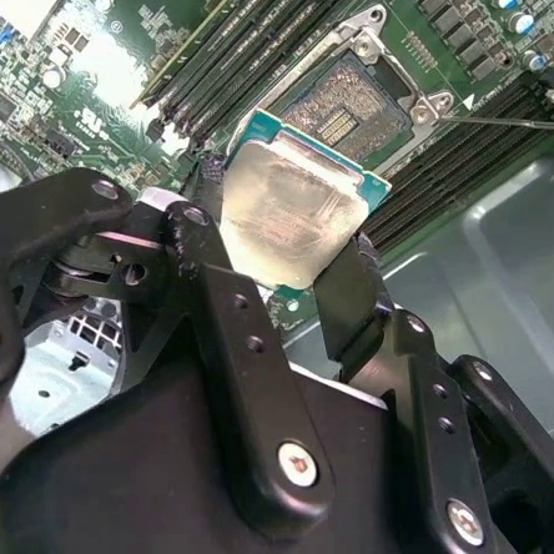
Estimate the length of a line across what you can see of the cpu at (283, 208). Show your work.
True size ≈ 4.2 cm
Endpoints: (223, 174), (345, 243)
Apparent size = √((345 - 223)² + (243 - 174)²) = 140 px
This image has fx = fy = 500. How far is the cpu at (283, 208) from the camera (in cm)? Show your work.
Distance = focal length × true size / apparent size = 500 × 4.2 / 140 = 15.0 cm
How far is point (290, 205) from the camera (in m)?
0.142
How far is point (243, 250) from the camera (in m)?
0.152
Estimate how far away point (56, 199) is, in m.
0.094
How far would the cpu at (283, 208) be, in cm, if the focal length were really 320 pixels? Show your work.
Distance = focal length × true size / apparent size = 320 × 4.2 / 140 = 9.6 cm
